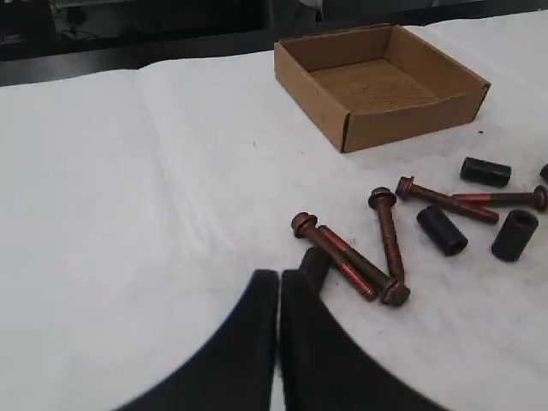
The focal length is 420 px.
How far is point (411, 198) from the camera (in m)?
0.32
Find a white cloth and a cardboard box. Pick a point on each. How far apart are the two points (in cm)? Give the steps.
White cloth: pixel (155, 183), depth: about 32.3 cm
Cardboard box: pixel (373, 86), depth: about 45.3 cm
Offset in the image plane: about 22.3 cm
Depth offset = 45.3 - 32.3 = 13.0 cm
Total distance = sqrt(offset in the image plane^2 + depth offset^2) = sqrt(22.3^2 + 13.0^2) = 25.8 cm
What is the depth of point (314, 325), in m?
0.09
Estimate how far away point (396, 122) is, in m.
0.37
